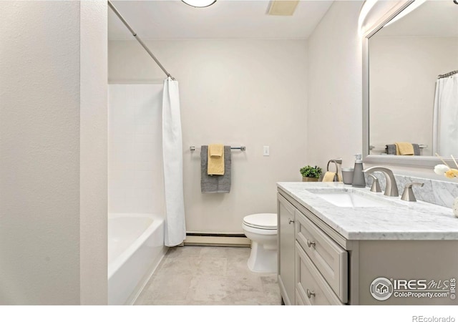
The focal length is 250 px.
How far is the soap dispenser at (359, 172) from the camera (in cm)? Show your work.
Edges: (358, 154), (358, 187)
True span ≈ 20.6 cm
Span in the image = 187 - 154 = 33 px
Distance from the camera = focal length * true span / span in the image = 250 * 20.6 / 33 = 156.1 cm
